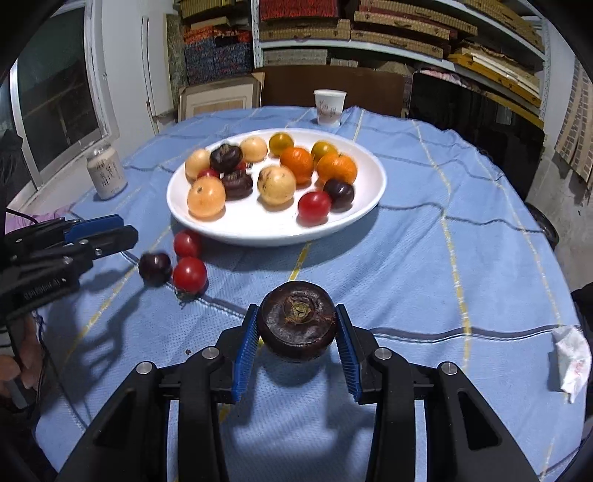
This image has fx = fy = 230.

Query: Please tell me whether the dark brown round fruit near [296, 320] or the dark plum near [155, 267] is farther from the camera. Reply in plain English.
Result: The dark plum is further away.
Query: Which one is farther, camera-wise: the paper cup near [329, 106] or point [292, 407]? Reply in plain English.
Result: That would be the paper cup near [329, 106].
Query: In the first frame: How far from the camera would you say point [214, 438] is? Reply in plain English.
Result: Roughly 42 mm.
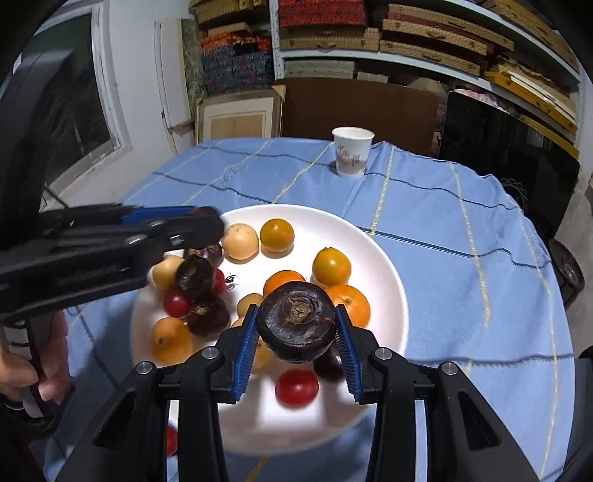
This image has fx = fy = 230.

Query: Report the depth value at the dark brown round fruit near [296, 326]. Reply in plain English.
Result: 102 mm from the camera.
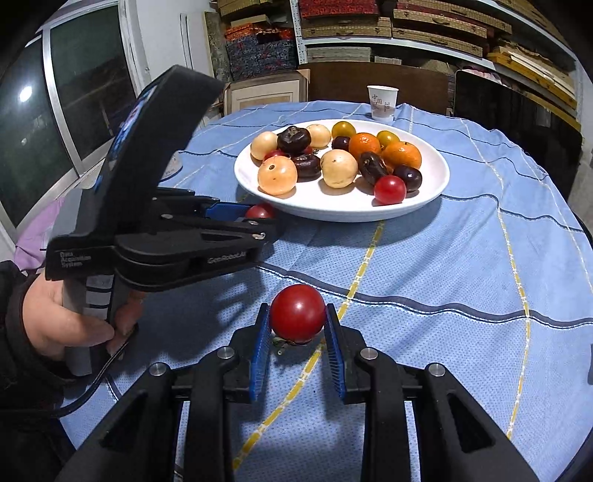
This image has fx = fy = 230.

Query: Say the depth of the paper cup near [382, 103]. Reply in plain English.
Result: It's 405 mm away.
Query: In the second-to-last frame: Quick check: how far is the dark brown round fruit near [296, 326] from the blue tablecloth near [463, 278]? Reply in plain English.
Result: It's about 233 mm.
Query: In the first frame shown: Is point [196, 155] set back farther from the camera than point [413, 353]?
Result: yes
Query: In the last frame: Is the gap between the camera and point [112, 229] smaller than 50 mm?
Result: no
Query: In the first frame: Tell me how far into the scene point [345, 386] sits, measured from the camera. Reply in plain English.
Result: About 125 mm.
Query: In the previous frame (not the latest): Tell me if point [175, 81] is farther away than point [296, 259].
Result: yes
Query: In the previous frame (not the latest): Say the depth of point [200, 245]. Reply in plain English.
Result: Point [200, 245] sits about 123 mm away.
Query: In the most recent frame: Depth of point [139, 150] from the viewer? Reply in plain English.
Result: About 67 mm.
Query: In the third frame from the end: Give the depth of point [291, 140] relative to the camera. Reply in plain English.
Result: Maybe 306 mm.
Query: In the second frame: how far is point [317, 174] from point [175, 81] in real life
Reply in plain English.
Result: It comes to 1411 mm.
